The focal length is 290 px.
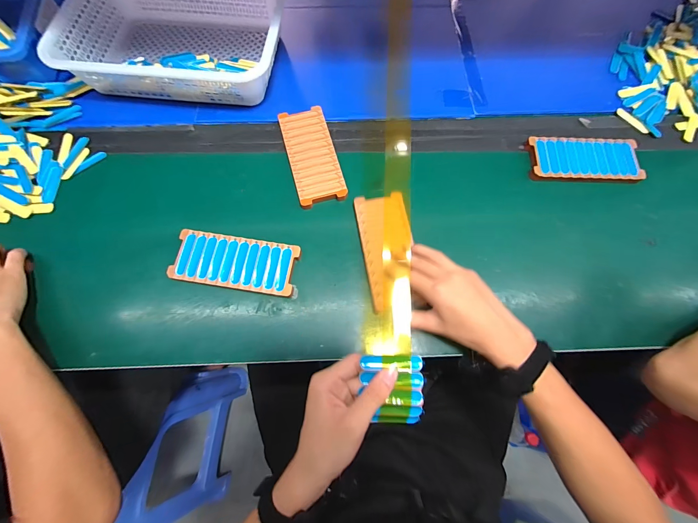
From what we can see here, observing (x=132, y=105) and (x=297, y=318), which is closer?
(x=297, y=318)

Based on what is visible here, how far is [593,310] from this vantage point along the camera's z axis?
0.426 meters

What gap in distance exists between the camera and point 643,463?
52.9 centimetres

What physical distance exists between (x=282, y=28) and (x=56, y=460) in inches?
29.01

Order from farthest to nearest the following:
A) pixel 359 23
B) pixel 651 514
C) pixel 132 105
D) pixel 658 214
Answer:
pixel 359 23, pixel 132 105, pixel 658 214, pixel 651 514

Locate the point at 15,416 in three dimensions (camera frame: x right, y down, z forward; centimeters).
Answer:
(-35.4, 16.4, 31.1)

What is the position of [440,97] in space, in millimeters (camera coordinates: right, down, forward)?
(164, -294, 526)

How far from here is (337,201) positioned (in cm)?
45.9

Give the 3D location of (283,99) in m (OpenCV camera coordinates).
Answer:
(-0.118, -0.291, 0.526)

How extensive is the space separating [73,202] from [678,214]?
3.111 feet

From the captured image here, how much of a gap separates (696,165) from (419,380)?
0.645 m

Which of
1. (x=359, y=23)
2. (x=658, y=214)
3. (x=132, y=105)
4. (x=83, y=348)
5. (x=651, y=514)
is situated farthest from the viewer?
(x=359, y=23)

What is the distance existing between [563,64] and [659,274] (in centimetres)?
42.3

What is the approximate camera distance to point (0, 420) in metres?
0.310

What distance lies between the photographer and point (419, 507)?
36.2cm

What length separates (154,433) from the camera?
0.569 m

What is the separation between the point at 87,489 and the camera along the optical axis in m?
0.323

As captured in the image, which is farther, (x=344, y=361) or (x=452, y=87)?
(x=452, y=87)

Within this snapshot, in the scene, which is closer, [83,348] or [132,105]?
[83,348]

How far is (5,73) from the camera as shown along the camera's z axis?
482 millimetres

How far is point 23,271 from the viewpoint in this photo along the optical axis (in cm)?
39.5

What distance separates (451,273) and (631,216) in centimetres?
36.9

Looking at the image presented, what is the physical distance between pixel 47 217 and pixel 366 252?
0.490 meters
